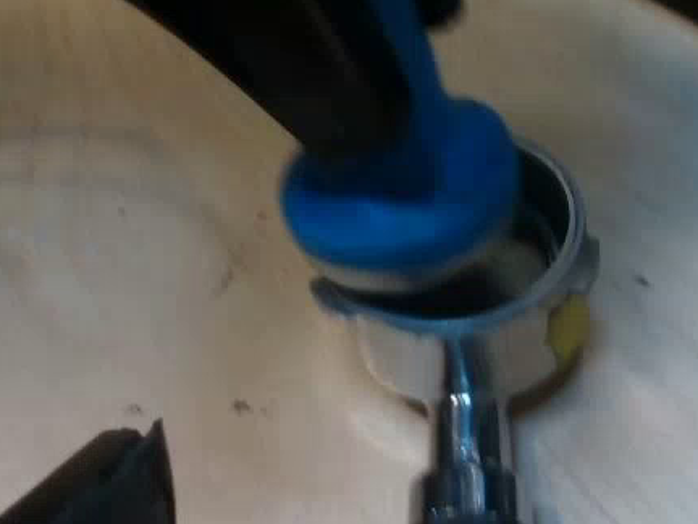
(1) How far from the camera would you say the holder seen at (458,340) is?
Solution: 203 mm
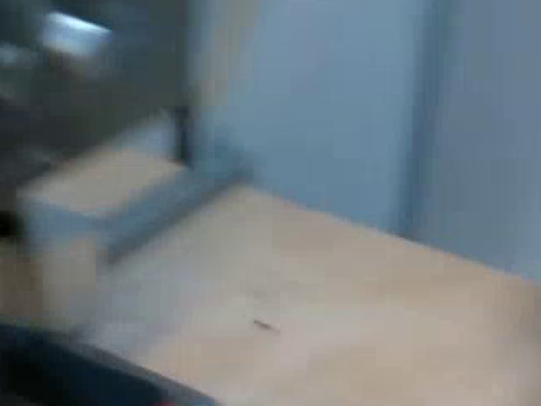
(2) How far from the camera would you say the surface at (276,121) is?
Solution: 1443 mm
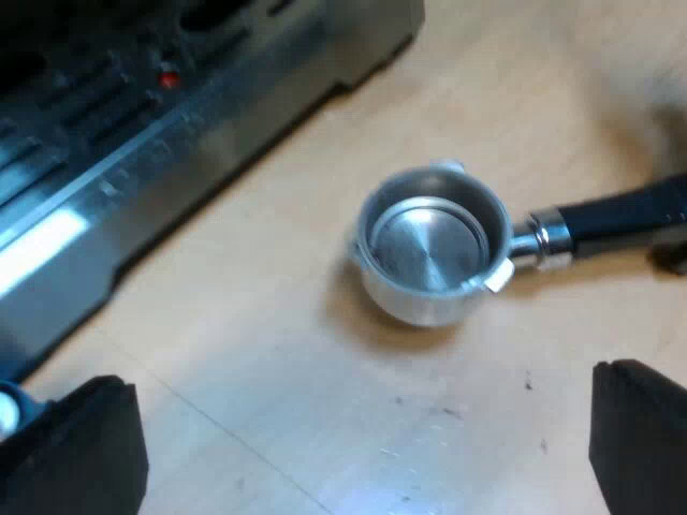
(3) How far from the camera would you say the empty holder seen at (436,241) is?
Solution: 280 mm
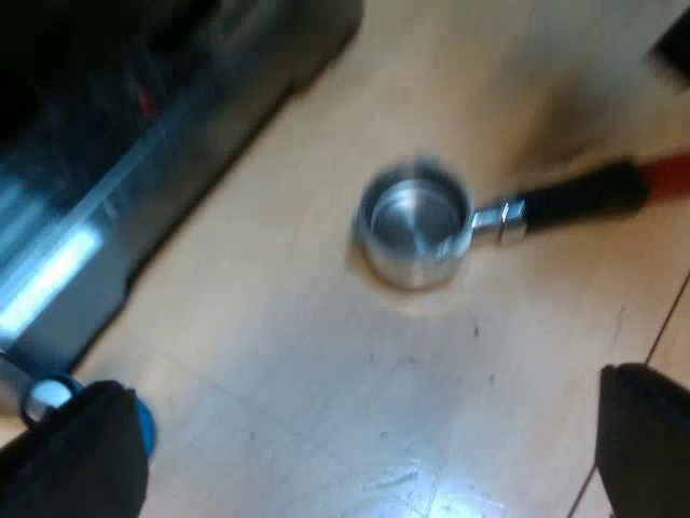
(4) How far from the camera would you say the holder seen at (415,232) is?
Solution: 339 mm
